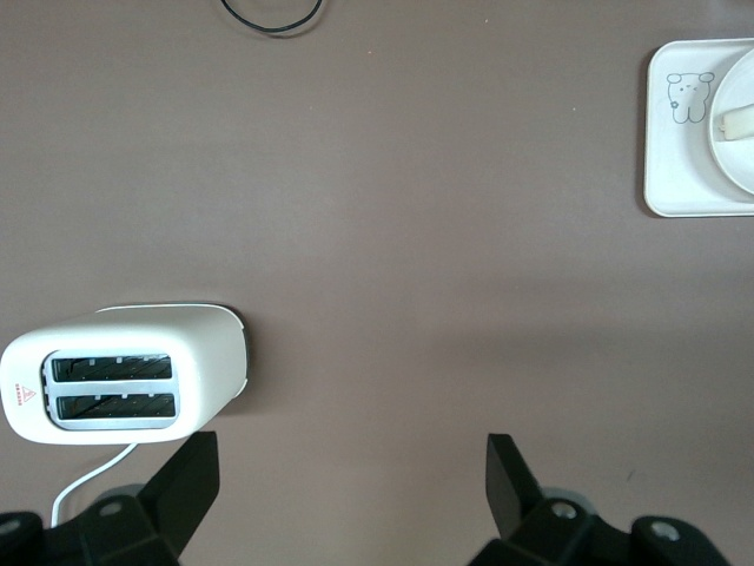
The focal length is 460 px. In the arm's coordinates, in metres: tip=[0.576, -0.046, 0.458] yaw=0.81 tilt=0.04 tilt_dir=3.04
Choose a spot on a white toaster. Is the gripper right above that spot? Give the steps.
White toaster: pixel (124, 375)
Spot straight below the gripper: (381, 313)
Error right in the picture ≈ -0.278 m
Error up in the picture ≈ -0.050 m
Picture right, in the arm's axes = (cos(yaw), sin(yaw)) = (cos(0.81), sin(0.81)) = (0.689, 0.724)
Picture up, in the arm's axes = (-sin(yaw), cos(yaw)) = (-0.724, 0.689)
Move = error right × picture right + error up × picture up = -0.278 × (0.689, 0.724) + (-0.050) × (-0.724, 0.689) = (-0.155, -0.236) m
New position = tip + move = (0.576, -0.046) + (-0.155, -0.236) = (0.421, -0.282) m
Length of the move = √((-0.155)² + (-0.236)²) = 0.282 m
Lined up (within 0.02 m)? 0.282 ≥ 0.02, so no
